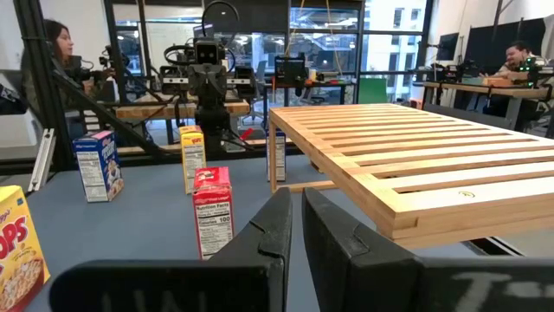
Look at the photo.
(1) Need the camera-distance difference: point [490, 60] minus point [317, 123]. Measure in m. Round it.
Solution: ~3.34 meters.
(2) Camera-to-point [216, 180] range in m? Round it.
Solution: ~0.32 meters.
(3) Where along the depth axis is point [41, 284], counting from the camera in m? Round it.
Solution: ~0.33 meters.
